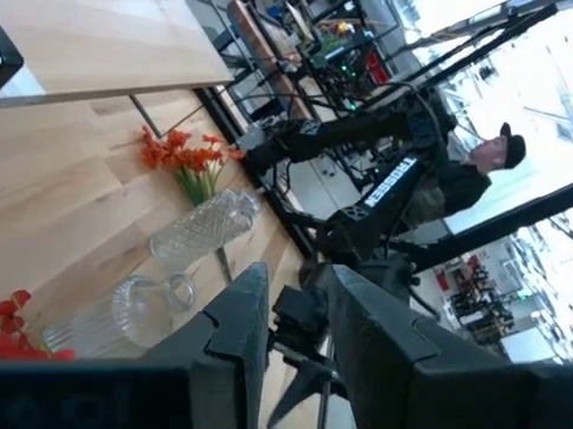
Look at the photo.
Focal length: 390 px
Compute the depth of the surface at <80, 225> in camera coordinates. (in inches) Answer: approx. 14.8 in
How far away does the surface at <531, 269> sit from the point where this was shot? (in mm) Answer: approx. 3930 mm
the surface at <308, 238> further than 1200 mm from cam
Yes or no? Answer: no
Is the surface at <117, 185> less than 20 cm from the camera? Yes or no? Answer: no
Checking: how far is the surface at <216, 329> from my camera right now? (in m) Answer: approx. 0.067 m
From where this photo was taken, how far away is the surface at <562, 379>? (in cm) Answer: approx. 3.7 cm
